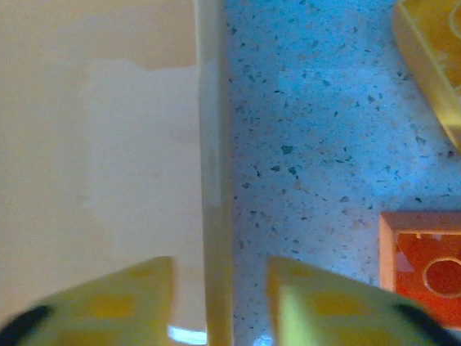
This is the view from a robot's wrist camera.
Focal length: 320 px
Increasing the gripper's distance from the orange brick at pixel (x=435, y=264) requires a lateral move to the left.
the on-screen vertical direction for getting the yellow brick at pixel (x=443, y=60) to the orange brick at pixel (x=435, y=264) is down
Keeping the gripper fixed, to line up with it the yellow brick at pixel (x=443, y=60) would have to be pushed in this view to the left.
